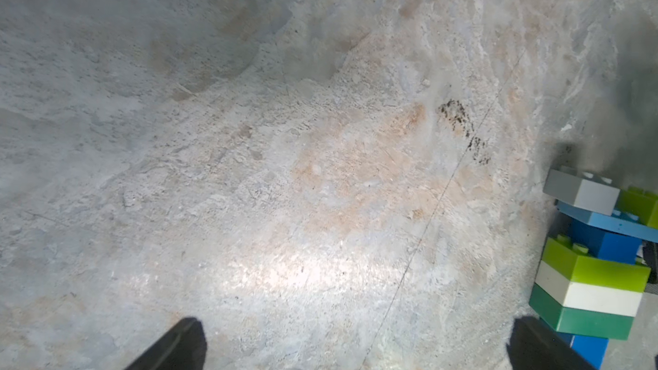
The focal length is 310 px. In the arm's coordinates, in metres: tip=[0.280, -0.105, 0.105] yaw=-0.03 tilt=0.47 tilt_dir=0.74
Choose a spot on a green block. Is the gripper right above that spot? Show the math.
Green block: pixel (569, 320)
Where the gripper would land: (301, 216)
Error right in the image ≈ 0.193 m
Error up in the image ≈ -0.091 m
Image right, in the arm's axes = (cos(yaw), sin(yaw)) = (cos(-0.03), sin(-0.03)) = (1.000, -0.030)
Image up, in the arm's axes = (-sin(yaw), cos(yaw)) = (0.030, 1.000)
Move = error right · image right + error up · image up = 0.193 · (1.000, -0.030) + (-0.091) · (0.030, 1.000) = (0.190, -0.097) m
Target = tip + move = (0.280, -0.105) + (0.190, -0.097) = (0.470, -0.202) m
Distance to move = √(0.190² + (-0.097)²) = 0.213 m
Lined up (within 0.02 m)? 0.213 ≥ 0.02, so no
